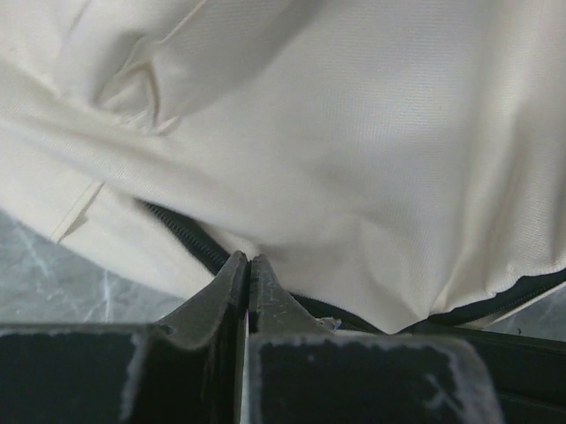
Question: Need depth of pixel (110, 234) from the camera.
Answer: 0.18 metres.

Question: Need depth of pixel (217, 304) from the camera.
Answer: 0.09 metres.

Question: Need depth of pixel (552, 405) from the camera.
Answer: 0.15 metres.

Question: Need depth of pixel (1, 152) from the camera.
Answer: 0.16 metres.

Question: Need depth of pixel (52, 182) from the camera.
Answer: 0.17 metres.

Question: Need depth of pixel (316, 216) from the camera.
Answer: 0.18 metres.

